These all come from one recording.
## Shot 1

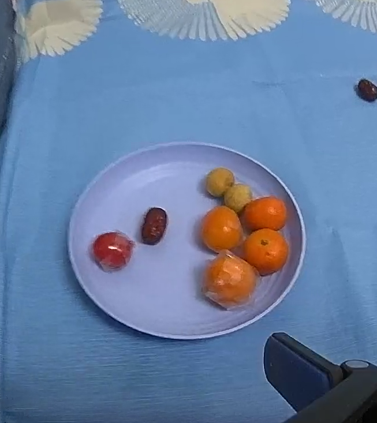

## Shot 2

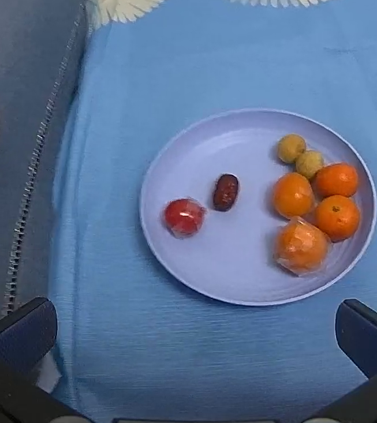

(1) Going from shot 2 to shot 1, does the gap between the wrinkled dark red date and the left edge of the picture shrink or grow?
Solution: shrink
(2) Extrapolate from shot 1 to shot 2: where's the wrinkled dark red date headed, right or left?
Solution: right
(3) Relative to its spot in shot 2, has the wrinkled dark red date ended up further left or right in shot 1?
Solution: left
